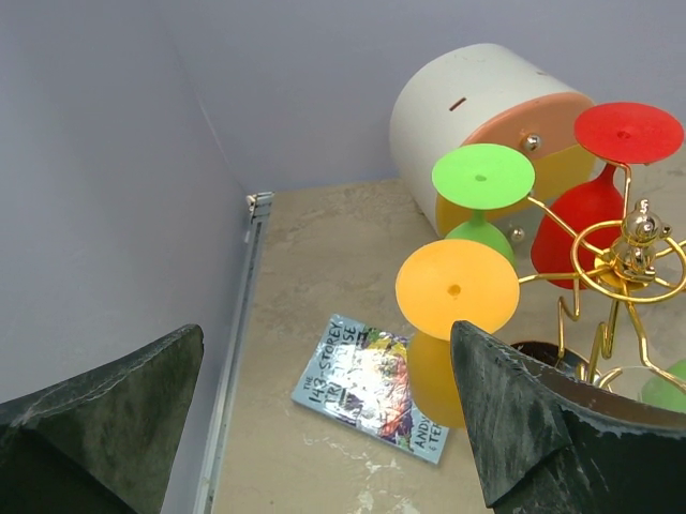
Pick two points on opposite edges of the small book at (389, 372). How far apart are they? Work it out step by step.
True size ~ 12.9 cm
Edges: (363, 431), (405, 338)
Size in the image = sqrt((405 - 363)**2 + (431 - 338)**2) = 102 px
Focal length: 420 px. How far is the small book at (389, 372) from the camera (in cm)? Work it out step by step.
Depth = focal length * true size / size in the image = 420 * 12.9 / 102 = 53.1 cm
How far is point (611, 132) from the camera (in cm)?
32.5
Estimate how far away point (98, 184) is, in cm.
43.4
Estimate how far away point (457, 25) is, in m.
0.600
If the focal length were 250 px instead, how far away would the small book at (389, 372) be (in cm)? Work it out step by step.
Depth = focal length * true size / size in the image = 250 * 12.9 / 102 = 31.6 cm
